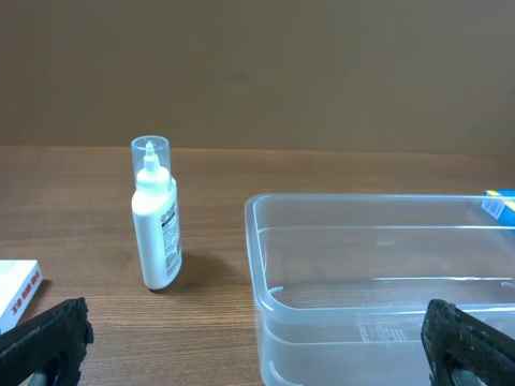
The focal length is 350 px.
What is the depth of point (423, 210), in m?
0.316
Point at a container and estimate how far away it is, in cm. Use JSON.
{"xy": [358, 255], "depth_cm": 33.8}
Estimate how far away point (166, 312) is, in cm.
30.9
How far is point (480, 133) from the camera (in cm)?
64.7
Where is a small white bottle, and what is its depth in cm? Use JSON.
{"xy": [153, 202], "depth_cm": 28.5}
